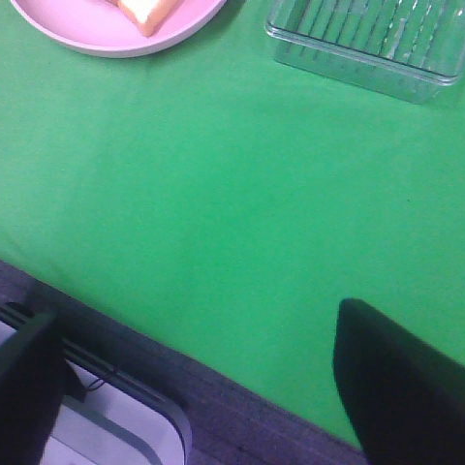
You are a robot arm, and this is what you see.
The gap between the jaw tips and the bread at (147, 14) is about 31.8 cm.
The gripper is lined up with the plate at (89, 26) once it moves 7.5 cm left and 7.4 cm up.
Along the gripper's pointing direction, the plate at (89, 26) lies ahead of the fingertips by 32.5 cm.
